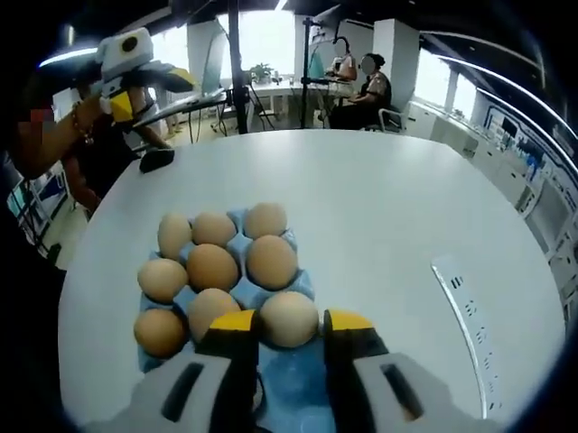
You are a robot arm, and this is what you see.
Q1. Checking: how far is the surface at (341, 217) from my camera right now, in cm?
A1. ~23.3 centimetres.

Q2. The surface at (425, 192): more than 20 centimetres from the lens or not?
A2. Yes.

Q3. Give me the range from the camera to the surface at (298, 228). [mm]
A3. ~219 millimetres.

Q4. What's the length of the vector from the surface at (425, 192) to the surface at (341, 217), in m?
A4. ~0.200 metres.

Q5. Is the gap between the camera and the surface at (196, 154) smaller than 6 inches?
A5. No.

